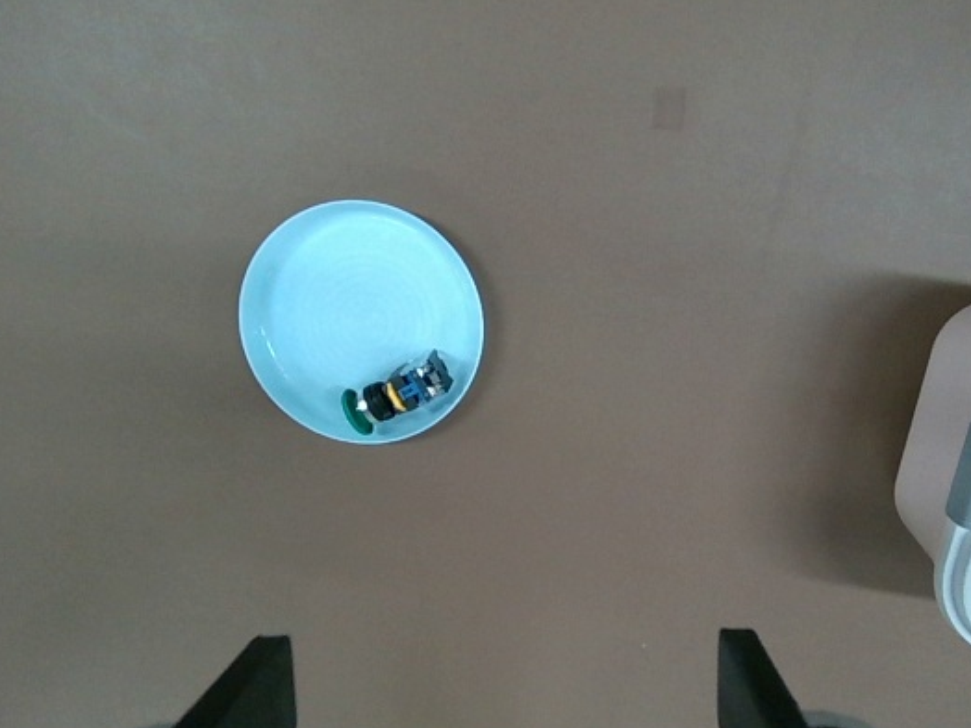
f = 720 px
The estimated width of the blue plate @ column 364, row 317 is 18.5 cm.
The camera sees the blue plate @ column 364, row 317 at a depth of 55.0 cm.
